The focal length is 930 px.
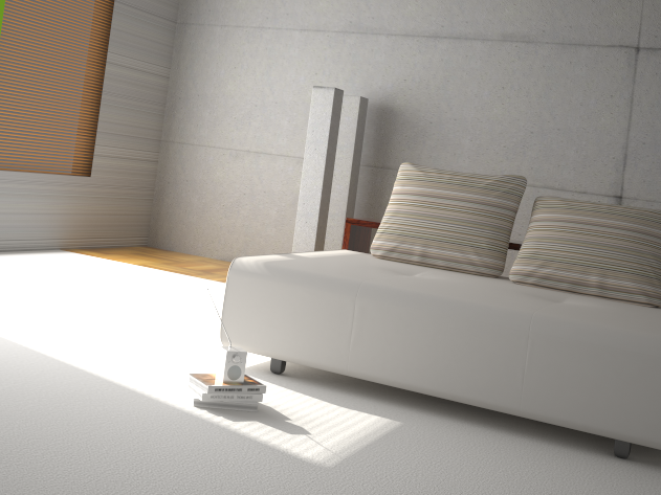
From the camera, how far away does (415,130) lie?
8.30 m

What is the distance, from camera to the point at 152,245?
30.8 ft

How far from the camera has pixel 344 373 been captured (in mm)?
4330

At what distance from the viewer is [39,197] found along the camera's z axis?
7758 mm

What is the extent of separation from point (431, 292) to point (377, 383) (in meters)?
0.66

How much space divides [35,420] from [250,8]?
20.8ft

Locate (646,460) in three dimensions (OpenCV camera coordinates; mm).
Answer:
(1269, 848, 3983)

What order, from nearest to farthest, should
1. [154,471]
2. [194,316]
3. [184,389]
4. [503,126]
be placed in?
[154,471], [184,389], [194,316], [503,126]

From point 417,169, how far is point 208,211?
3768mm

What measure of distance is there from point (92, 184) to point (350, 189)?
2375mm

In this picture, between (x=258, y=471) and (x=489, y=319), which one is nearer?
(x=258, y=471)

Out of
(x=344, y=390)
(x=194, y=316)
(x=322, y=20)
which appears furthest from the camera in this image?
(x=322, y=20)

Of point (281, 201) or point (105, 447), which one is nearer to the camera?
point (105, 447)

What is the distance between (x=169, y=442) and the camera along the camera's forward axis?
10.7ft

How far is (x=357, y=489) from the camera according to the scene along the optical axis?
309 cm

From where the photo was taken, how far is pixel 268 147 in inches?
349

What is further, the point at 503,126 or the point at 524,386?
the point at 503,126

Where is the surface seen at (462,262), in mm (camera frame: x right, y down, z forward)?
(745, 76, 5378)

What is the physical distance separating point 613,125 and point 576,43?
745mm

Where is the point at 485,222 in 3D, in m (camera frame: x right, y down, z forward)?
(0.89, -0.15, 5.44)

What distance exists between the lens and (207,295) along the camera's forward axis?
670cm

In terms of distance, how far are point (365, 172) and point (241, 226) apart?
1.37 meters

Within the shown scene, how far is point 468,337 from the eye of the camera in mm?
4086
